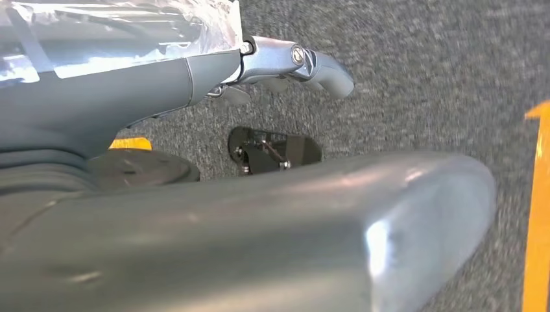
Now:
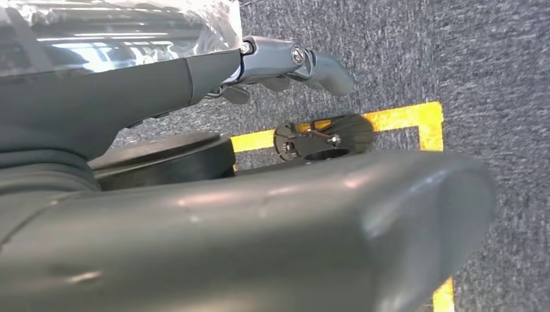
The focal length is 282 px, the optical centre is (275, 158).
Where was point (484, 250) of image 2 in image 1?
hidden
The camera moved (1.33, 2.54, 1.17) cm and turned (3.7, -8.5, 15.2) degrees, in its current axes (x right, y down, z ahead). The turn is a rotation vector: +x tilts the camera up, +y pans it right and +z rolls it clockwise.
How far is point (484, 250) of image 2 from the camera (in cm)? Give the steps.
Same point in image 1: hidden, so can't triangulate
Estimated depth ~ 53.5 cm
